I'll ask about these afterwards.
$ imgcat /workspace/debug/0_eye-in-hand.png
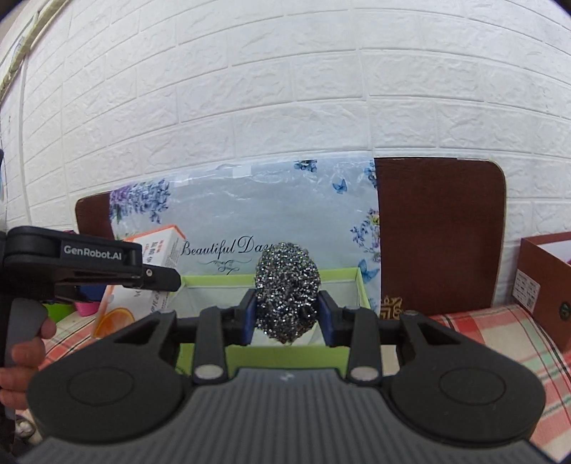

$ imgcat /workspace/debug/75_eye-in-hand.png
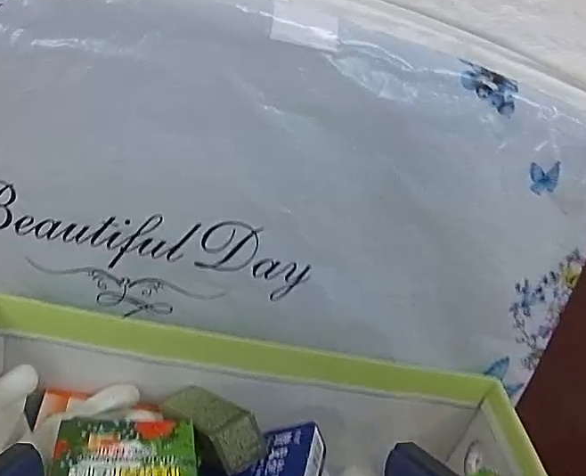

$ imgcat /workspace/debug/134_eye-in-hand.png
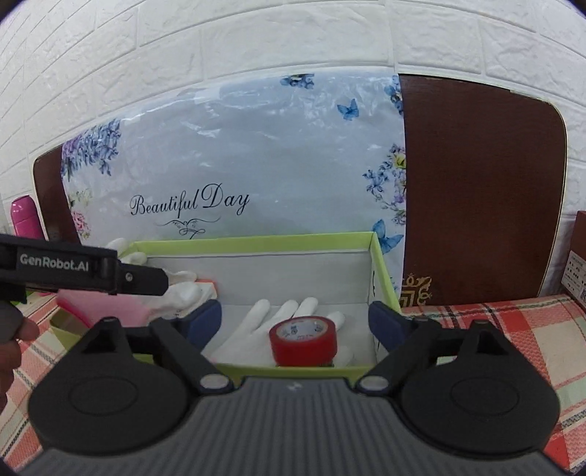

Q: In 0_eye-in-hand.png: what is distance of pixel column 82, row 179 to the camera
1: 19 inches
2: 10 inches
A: 1
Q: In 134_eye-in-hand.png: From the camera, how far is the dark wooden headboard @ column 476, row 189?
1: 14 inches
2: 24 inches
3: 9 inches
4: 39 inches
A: 3
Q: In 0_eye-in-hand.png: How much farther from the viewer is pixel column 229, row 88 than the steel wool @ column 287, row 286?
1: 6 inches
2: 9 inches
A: 2
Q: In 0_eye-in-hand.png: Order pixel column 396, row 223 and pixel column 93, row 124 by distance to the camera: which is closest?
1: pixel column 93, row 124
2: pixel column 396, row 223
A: 2
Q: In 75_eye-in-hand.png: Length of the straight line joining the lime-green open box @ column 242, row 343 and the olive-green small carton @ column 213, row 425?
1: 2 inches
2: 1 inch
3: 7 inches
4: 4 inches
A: 1
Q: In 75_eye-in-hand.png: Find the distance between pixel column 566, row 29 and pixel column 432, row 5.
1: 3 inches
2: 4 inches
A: 1
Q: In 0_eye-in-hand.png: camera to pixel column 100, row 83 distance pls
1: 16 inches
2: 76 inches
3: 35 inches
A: 1
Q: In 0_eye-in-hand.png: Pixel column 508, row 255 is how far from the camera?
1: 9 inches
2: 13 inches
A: 2
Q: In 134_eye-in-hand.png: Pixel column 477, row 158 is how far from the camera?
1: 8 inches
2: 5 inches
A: 1
